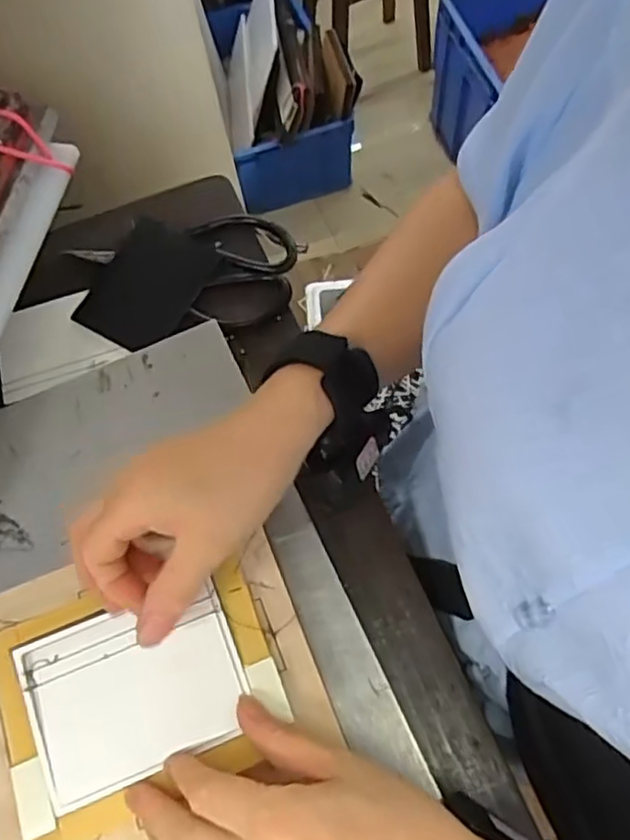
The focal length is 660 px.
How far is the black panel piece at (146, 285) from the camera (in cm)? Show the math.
Edges: (184, 232), (112, 342)
Real size ≈ 10.0 cm
Size in the image = √((184 - 112)² + (342 - 232)²) = 131 px
Depth = focal length · real size / size in the image = 660 · 10.0 / 131 = 50.4 cm
